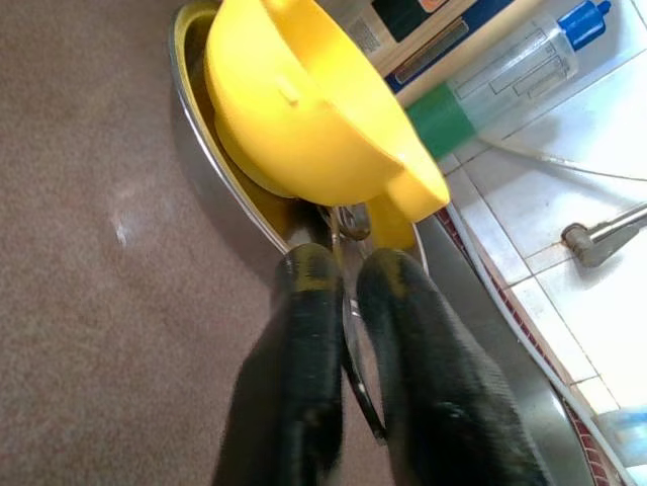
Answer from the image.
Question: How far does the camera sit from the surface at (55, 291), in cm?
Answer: 9.5 centimeters

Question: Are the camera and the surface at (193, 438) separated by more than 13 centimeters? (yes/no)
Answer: no

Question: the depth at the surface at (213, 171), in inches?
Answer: 5.9 inches

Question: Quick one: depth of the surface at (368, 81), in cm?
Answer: 24.5 centimeters

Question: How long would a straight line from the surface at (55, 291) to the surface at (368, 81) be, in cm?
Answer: 20.6 centimeters

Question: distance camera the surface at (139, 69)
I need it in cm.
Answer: 15.8 centimeters

